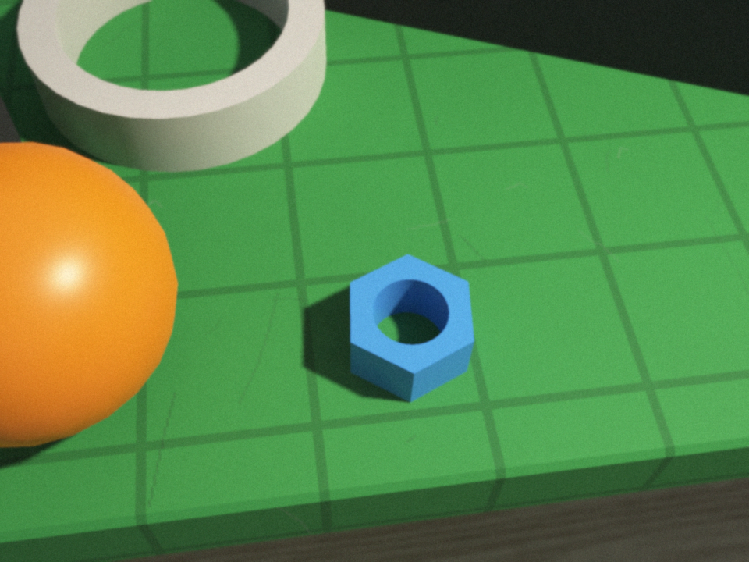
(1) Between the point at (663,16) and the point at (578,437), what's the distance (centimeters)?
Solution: The distance is about 14.6 centimetres.
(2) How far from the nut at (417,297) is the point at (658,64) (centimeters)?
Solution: roughly 13.2 centimetres
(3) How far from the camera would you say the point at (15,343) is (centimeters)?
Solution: It's about 17.5 centimetres away.
